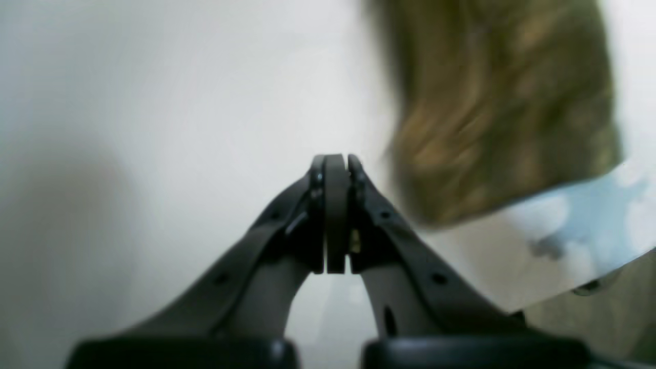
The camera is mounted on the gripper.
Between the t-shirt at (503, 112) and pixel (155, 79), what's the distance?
Estimated: 28.8 centimetres.
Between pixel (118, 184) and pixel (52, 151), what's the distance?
Estimated: 4.7 centimetres.
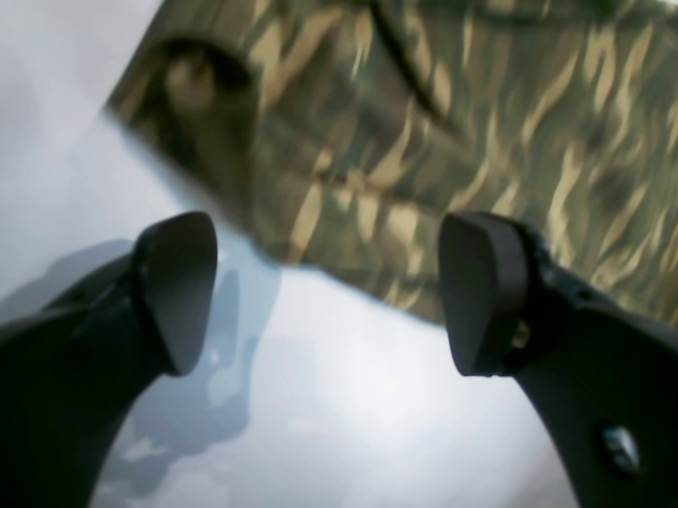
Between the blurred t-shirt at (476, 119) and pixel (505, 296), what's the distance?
Estimated: 17.4 centimetres.
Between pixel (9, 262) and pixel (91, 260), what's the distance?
Estimated: 2.9 centimetres.
